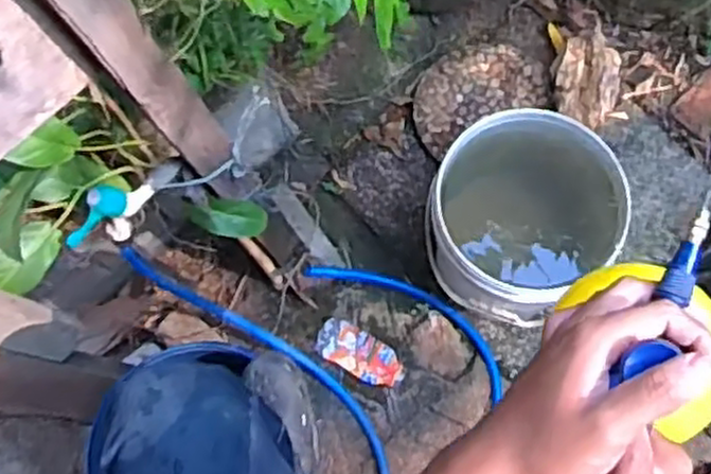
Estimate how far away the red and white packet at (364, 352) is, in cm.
147.6
